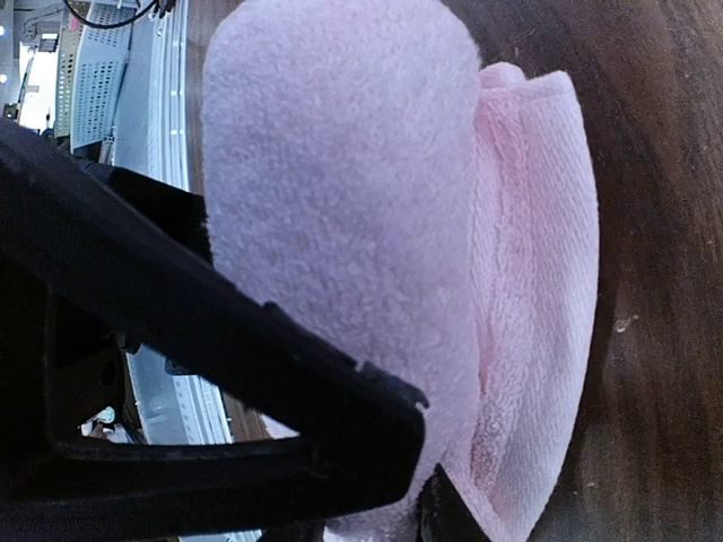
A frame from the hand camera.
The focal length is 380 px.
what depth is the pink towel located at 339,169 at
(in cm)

Roughly 5.9 cm from the viewpoint.

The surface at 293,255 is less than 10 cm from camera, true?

yes

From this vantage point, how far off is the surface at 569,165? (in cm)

Its depth is about 7.2 cm.

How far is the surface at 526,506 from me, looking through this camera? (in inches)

3.2 in, roughly.

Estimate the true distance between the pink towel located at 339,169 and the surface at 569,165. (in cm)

Approximately 5.0 cm.

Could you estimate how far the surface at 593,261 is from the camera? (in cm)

Somewhere near 7.2 cm.

